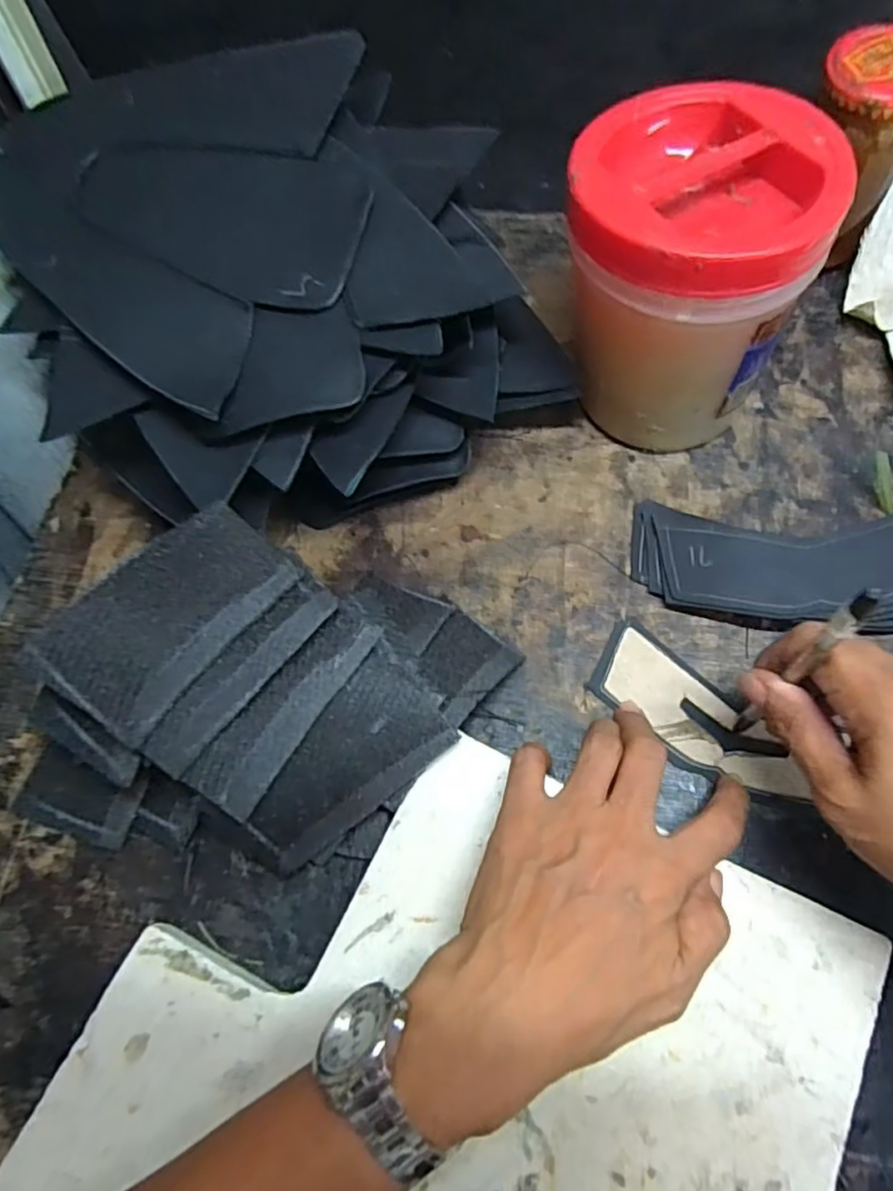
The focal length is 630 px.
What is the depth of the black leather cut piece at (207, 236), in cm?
32.5
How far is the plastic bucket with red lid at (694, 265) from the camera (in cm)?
33.6
